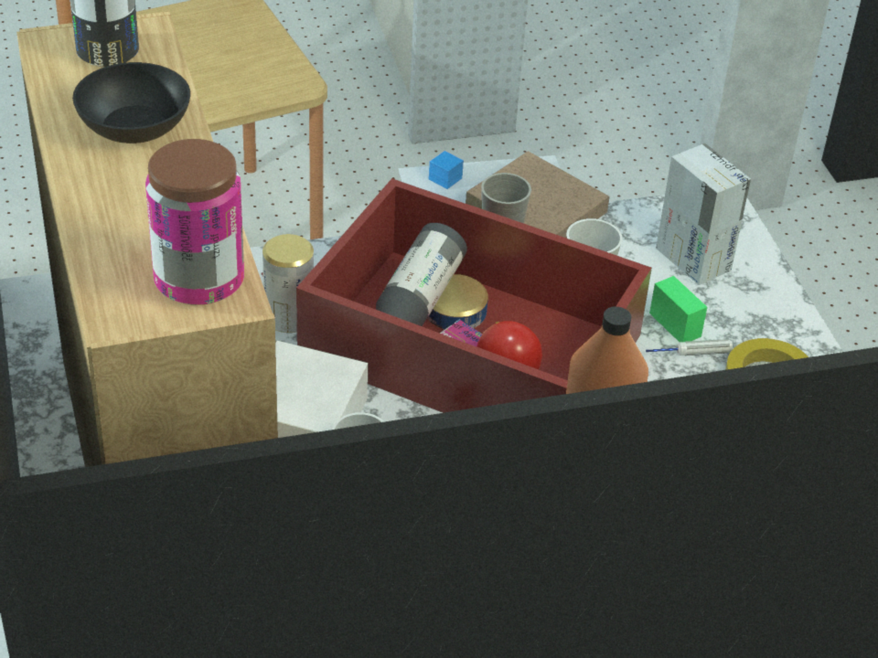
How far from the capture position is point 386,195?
2294mm

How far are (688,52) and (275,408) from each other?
114.10 inches

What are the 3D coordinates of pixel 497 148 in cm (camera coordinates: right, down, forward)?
(13.5, -41.9, 396.1)

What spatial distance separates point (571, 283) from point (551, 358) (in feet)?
0.35

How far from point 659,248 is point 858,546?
661mm

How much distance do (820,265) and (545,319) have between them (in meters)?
1.56

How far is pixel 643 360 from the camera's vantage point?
74.47 inches

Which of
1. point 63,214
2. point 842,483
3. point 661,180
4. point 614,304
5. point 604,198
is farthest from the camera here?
point 661,180

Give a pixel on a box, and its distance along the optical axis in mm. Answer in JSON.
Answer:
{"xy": [678, 310], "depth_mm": 2258}

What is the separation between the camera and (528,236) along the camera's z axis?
2.26 m

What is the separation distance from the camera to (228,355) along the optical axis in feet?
5.09

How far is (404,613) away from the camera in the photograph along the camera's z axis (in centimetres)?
175.2

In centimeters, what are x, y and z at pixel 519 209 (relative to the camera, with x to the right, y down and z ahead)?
(11.0, -16.2, 231.8)

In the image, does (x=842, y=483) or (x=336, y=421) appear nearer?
(x=842, y=483)

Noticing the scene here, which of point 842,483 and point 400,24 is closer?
point 842,483

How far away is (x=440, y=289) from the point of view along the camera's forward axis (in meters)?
2.23

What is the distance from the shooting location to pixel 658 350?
225.4cm

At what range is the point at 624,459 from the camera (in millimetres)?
1674
